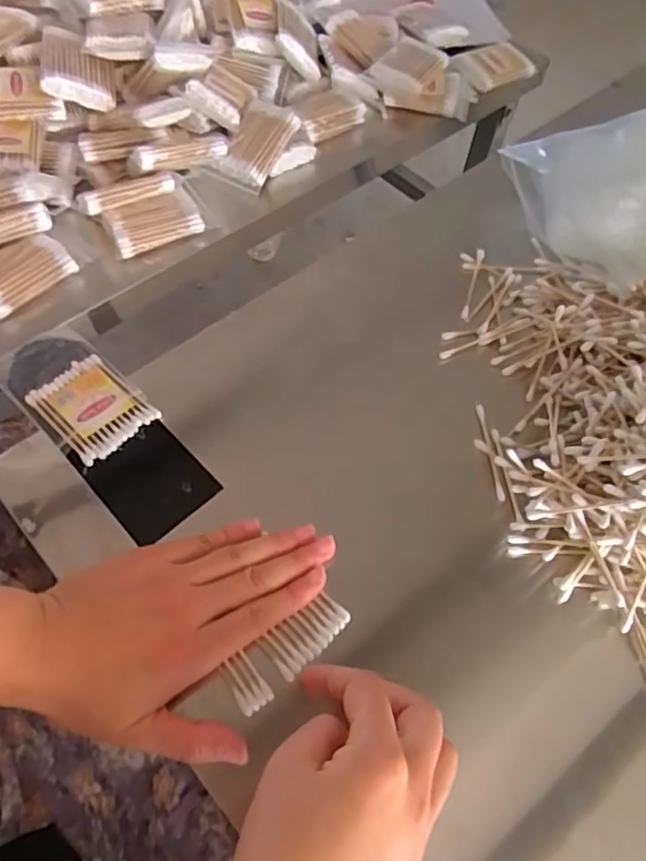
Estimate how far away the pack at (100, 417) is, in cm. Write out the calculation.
Endpoints: (60, 373), (126, 442)
Physical size ≈ 6.3 cm
Size in the image = √((126 - 60)² + (442 - 373)²) = 95 px
Focal length ≈ 610 px
Distance from the camera = focal length × physical size / size in the image = 610 × 6.3 / 95 = 40.5 cm
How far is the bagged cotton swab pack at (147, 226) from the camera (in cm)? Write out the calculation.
Endpoints: (111, 238), (197, 207)
Physical size ≈ 7.5 cm
Size in the image = √((197 - 111)² + (238 - 207)²) = 91 px
Distance from the camera = focal length × physical size / size in the image = 610 × 7.5 / 91 = 50.3 cm
